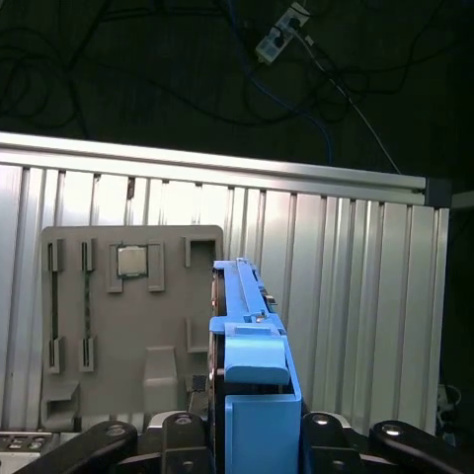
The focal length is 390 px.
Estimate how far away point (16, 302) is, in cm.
44.2
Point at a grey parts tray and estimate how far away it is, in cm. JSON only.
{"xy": [126, 290], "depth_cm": 44.9}
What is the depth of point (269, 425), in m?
0.104
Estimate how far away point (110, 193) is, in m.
0.458
